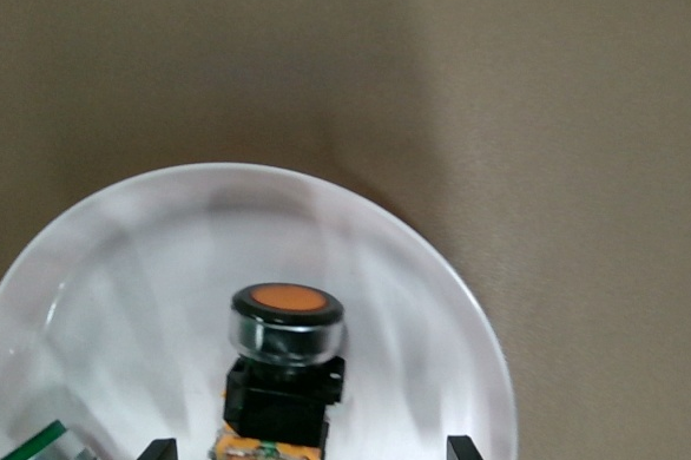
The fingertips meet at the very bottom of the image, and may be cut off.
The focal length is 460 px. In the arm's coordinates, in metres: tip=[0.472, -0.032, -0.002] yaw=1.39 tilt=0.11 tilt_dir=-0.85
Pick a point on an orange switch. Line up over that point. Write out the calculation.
Orange switch: at (283, 348)
Spot straight below the gripper: (312, 445)
Gap right in the image ≈ -0.005 m
Gap up in the image ≈ 0.047 m
Image right, in the arm's axes = (cos(yaw), sin(yaw)) = (cos(1.39), sin(1.39)) = (0.180, 0.984)
Image up, in the arm's axes = (-sin(yaw), cos(yaw)) = (-0.984, 0.180)
Move = gap right × image right + gap up × image up = -0.005 × (0.180, 0.984) + 0.047 × (-0.984, 0.180) = (-0.047, 0.004) m
Goal = tip + move = (0.472, -0.032) + (-0.047, 0.004) = (0.425, -0.028) m
Distance to move = √((-0.047)² + 0.004²) = 0.047 m
Lined up before moving (within 0.02 m)? 0.047 ≥ 0.02, so no
